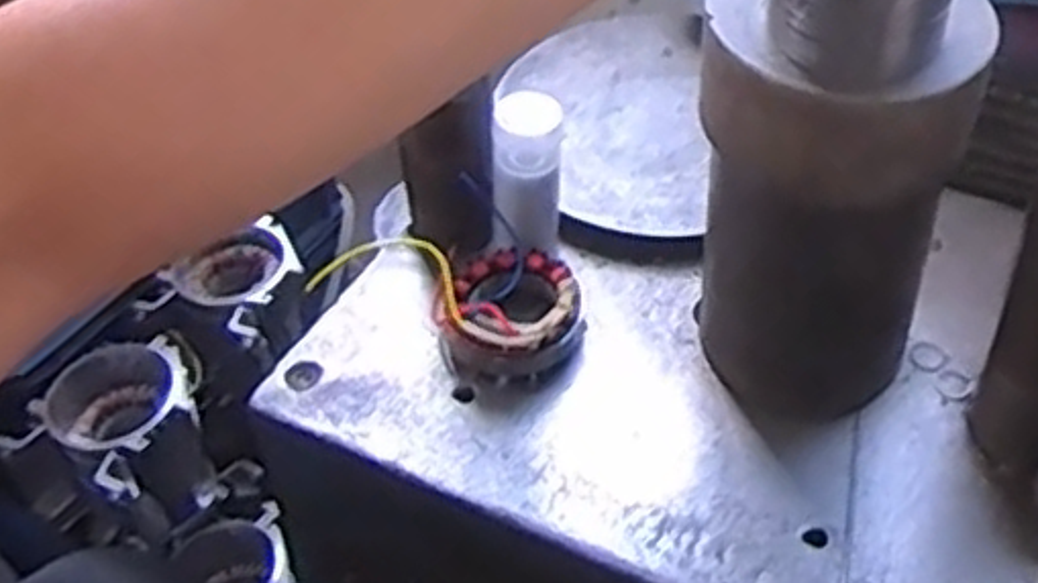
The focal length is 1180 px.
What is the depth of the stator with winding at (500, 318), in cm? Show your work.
Edge pixels: (433, 318), (584, 318)
True size ≈ 9.5 cm
Apparent size = 584 - 433 = 151 px
Depth = focal length · true size / apparent size = 1180 · 9.5 / 151 = 74.2 cm
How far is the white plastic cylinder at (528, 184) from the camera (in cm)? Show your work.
Edge pixels: (530, 91), (523, 251)
True size ≈ 10.3 cm
Apparent size = √((530 - 523)² + (251 - 91)²) = 160 px
Depth = focal length · true size / apparent size = 1180 · 10.3 / 160 = 76.0 cm
